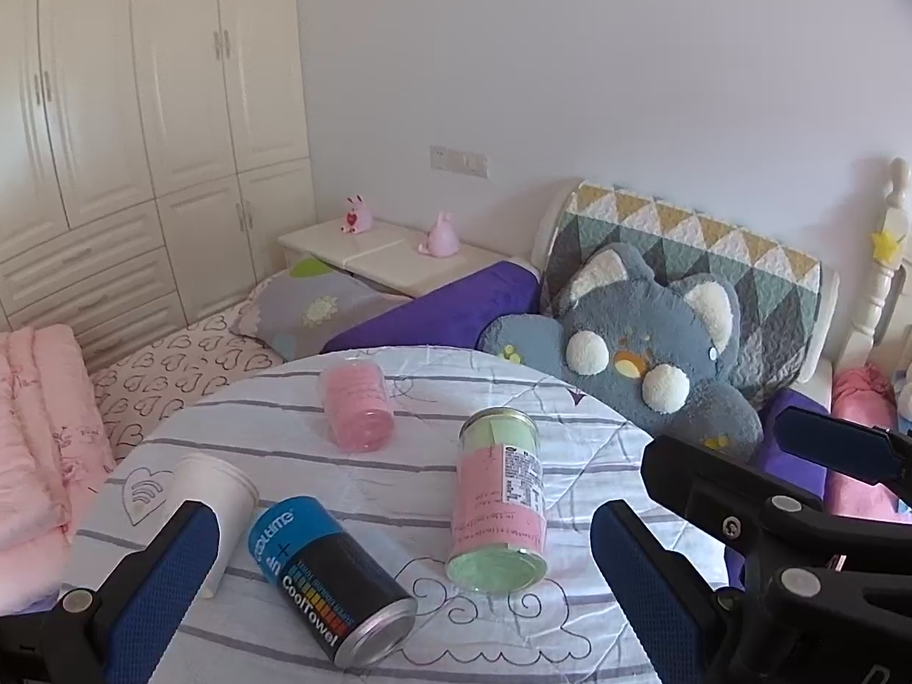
1. If I poke the grey plush bear on its left side, will it slide toward the centre of the photo?
no
2. If the arm picks up the grey plush bear and sets it down on the pink translucent cup, is its sideways motion in the image leftward?
yes
3. Would the camera flash's light be stronger by the time it reached the grey plush bear than at the pink translucent cup?
no
4. Is the sign of range_to(the pink translucent cup) minus range_to(the grey plush bear) positive or negative?
negative
